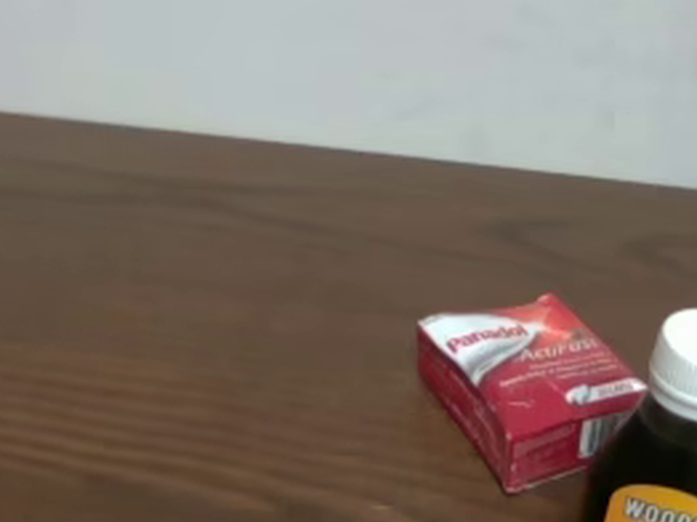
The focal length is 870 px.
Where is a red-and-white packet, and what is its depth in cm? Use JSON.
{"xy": [530, 379], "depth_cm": 34.8}
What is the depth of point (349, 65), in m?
0.59
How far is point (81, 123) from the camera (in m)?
0.64
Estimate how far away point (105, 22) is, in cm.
59.7
